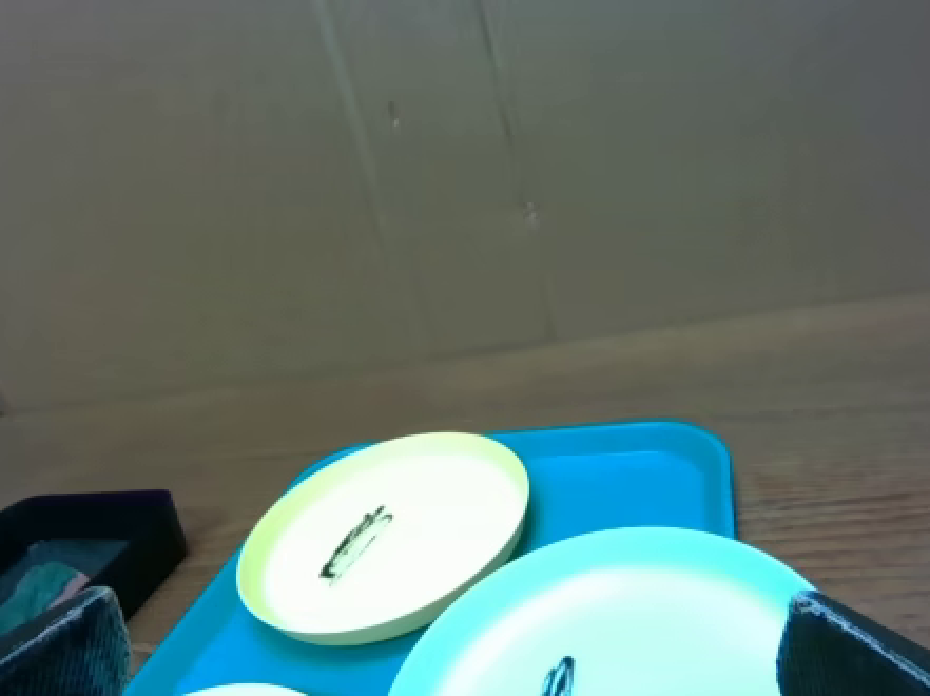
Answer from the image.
* **the small dark scribble located at (x=359, y=538) separation from fingertips (millimetres):** 350
